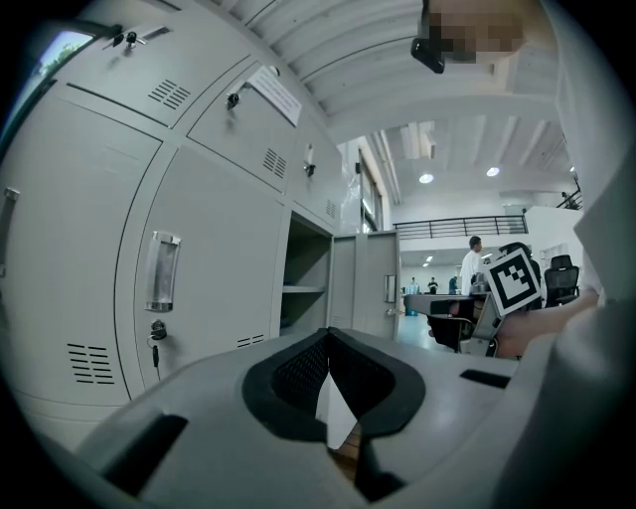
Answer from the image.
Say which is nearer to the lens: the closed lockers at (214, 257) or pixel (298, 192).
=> The closed lockers at (214, 257).
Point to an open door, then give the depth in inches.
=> (362, 282), 20 in
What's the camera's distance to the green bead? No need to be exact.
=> I can't see the green bead here.
